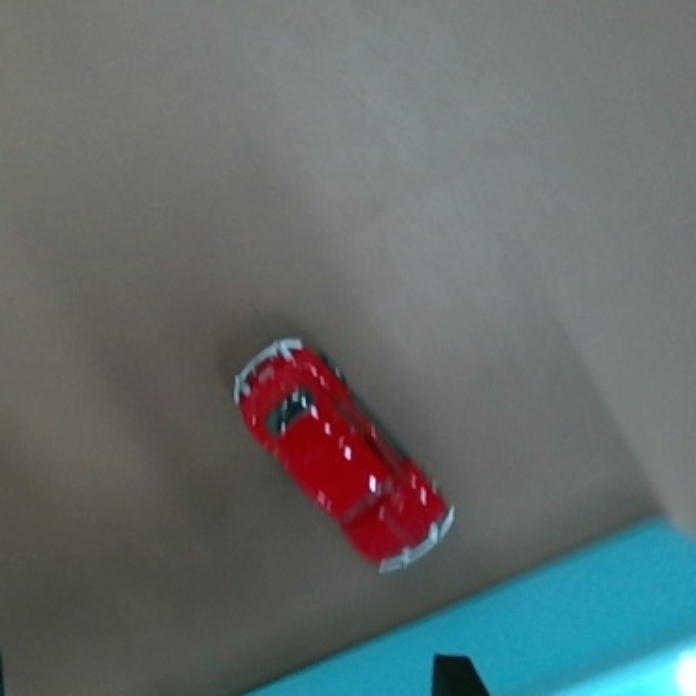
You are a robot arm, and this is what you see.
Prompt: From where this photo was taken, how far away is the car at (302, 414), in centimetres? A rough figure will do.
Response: 30

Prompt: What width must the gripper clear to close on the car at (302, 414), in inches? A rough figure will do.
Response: 2

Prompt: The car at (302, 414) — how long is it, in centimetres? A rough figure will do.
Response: 12

